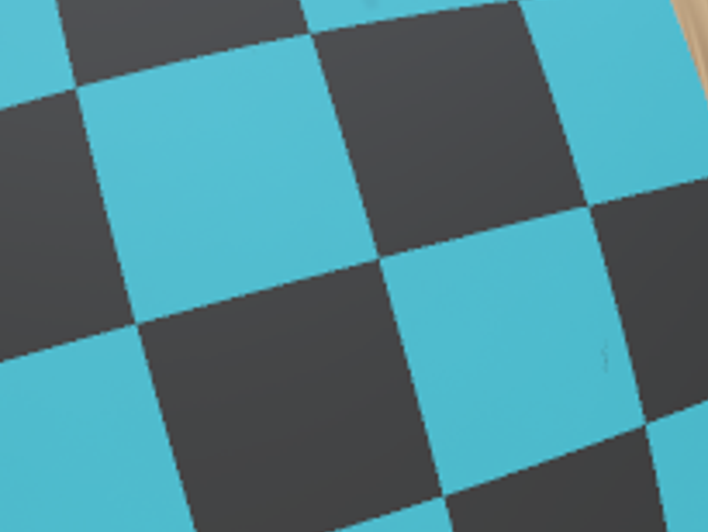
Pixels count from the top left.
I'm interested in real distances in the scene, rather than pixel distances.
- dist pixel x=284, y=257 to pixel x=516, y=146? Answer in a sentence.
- distance from pixel x=284, y=257 to pixel x=516, y=146 is roughly 46 mm
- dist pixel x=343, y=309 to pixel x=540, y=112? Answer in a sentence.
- distance from pixel x=343, y=309 to pixel x=540, y=112 is roughly 51 mm
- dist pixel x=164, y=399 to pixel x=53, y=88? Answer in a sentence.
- distance from pixel x=164, y=399 to pixel x=53, y=88 is roughly 54 mm
